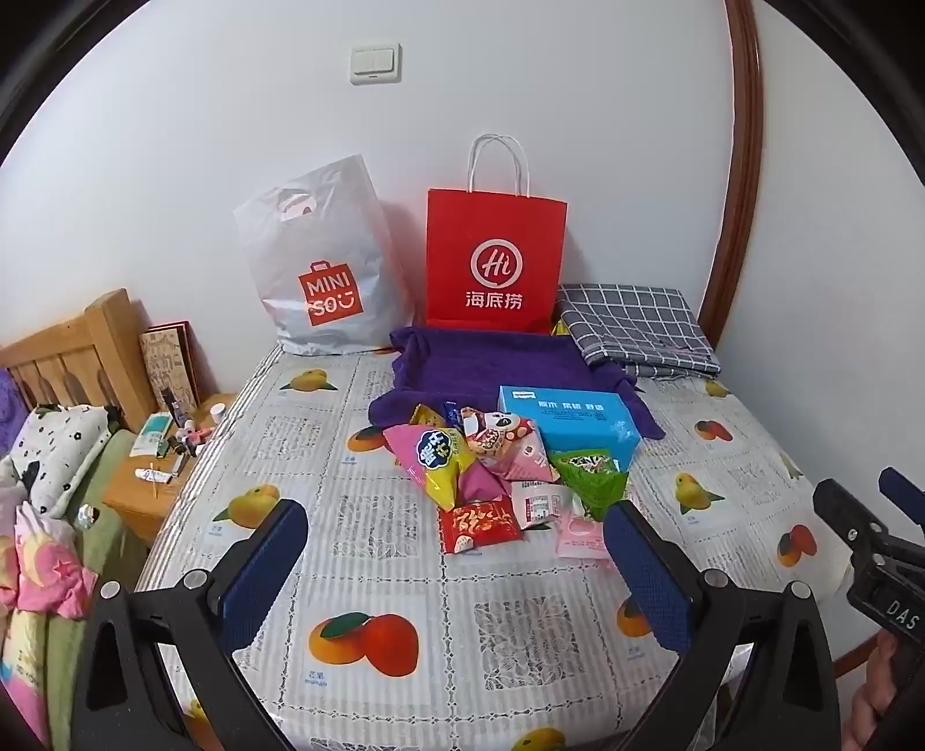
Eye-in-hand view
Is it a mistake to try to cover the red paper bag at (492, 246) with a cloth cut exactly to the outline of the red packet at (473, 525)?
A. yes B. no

A.

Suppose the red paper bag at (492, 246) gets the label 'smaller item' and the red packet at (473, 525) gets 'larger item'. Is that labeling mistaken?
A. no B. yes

B.

